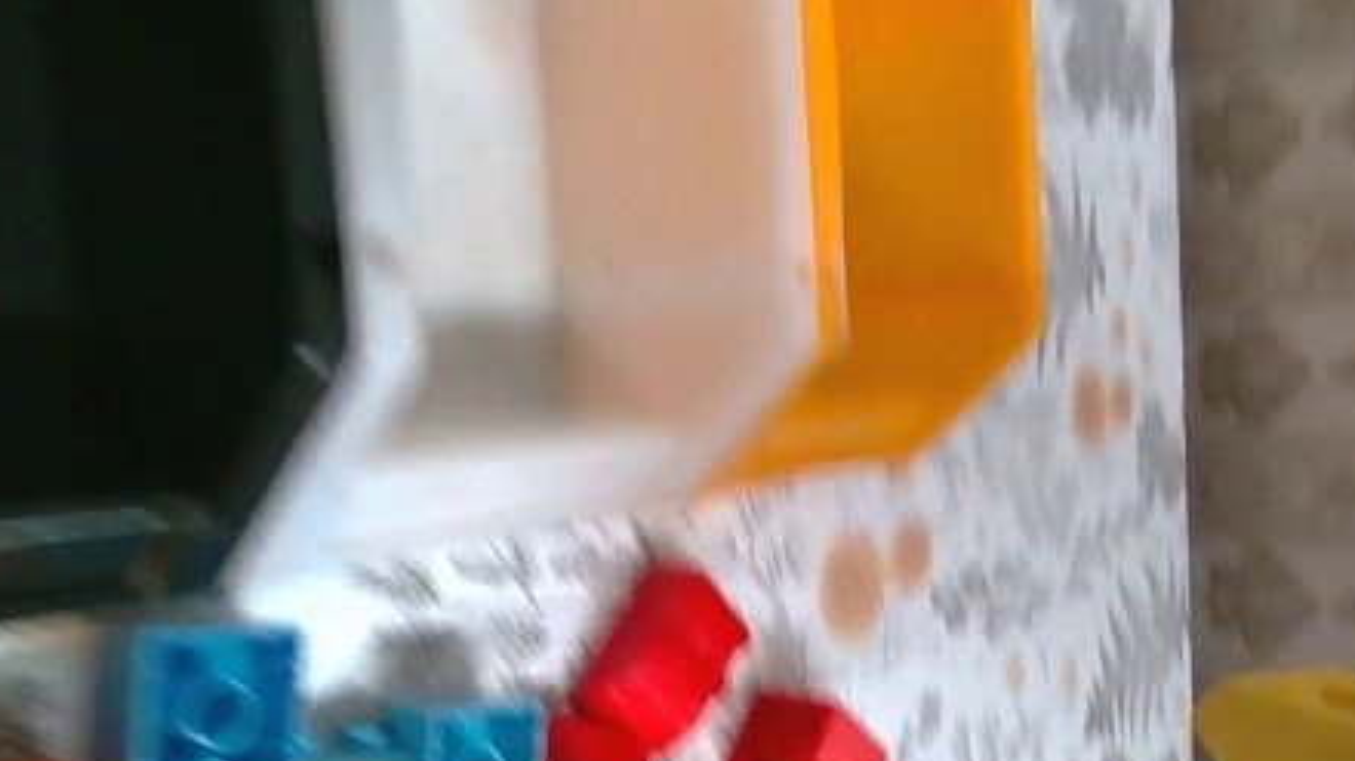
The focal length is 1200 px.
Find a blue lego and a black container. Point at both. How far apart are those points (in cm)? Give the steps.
Blue lego: pixel (210, 716), depth ≈ 22.5 cm
Black container: pixel (60, 278), depth ≈ 21.7 cm
Gap across the image ≈ 8.5 cm
Depth gap = 22.5 − 21.7 = 0.8 cm
Distance = √(gap across the image² + depth gap²) = √(8.5² + 0.8²) = 8.5 cm
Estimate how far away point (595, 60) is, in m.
0.30
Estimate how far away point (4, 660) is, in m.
0.21
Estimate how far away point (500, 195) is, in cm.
30.0
